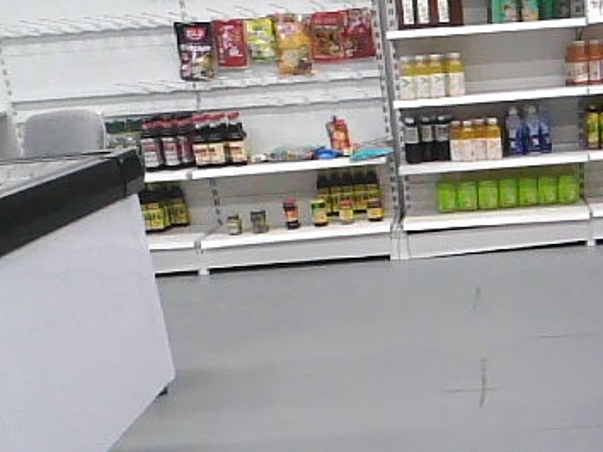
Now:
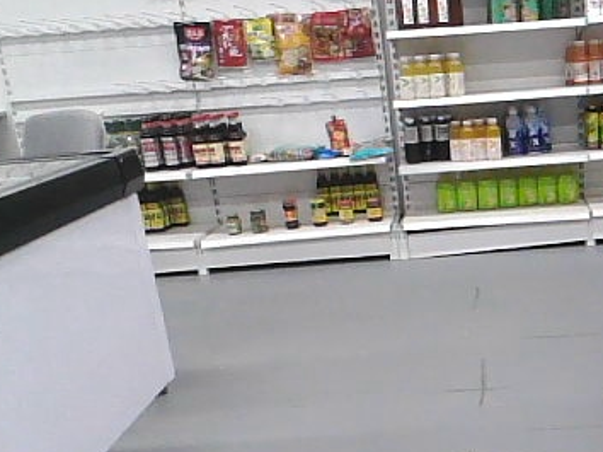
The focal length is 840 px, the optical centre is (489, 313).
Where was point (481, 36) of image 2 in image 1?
[481, 36]
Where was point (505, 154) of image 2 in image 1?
[505, 154]
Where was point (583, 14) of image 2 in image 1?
[583, 14]
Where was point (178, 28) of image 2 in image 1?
[178, 28]
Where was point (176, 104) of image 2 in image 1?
[176, 105]
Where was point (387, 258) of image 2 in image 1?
[387, 258]
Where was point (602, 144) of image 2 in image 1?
[602, 144]
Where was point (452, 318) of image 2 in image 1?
[452, 318]
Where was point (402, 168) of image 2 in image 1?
[403, 168]
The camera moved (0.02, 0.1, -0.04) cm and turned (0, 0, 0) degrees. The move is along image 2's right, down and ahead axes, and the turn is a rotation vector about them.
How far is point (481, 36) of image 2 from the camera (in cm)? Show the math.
Same point in image 1: (481, 36)
Lens distortion: small
With the camera's turn undone = (481, 36) rotated by (0, 0, 0) degrees = (481, 36)
Parallax in x = 481 - 481 = 0 px, too small to triangulate
Depth by eye ≈ 402.7 cm
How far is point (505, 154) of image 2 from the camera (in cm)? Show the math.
Same point in image 1: (505, 154)
Lens distortion: small
With the camera's turn undone = (505, 154) rotated by (0, 0, 0) degrees = (505, 154)
Parallax in x = 505 - 505 = 0 px, too small to triangulate
Depth by eye ≈ 402.1 cm
